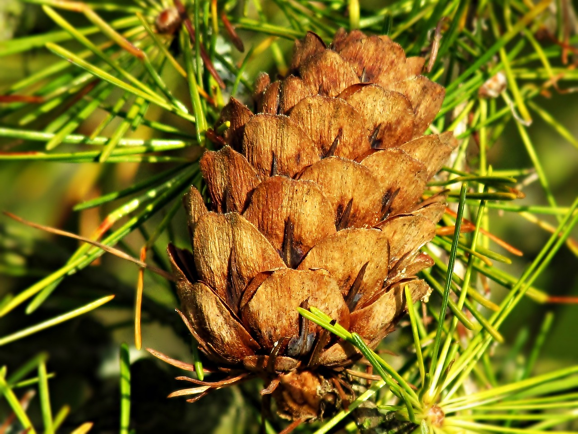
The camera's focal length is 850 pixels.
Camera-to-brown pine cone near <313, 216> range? 7.4 cm
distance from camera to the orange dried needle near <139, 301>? 8.6 cm
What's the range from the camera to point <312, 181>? 7.4 cm
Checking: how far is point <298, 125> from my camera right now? 7.8 cm
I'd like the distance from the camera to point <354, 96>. 7.9 cm
